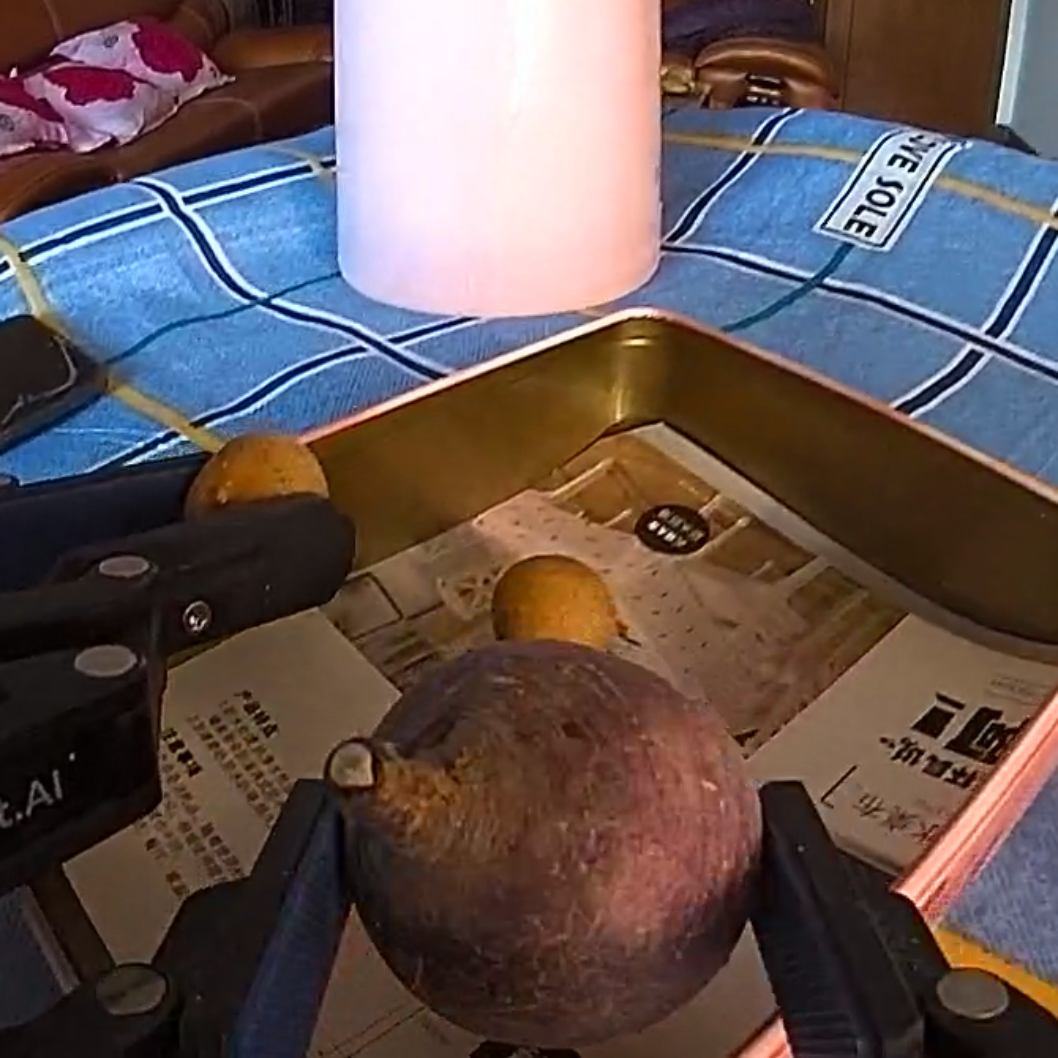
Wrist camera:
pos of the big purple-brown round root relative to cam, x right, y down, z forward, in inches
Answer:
[0.0, 1.0, 3.6]
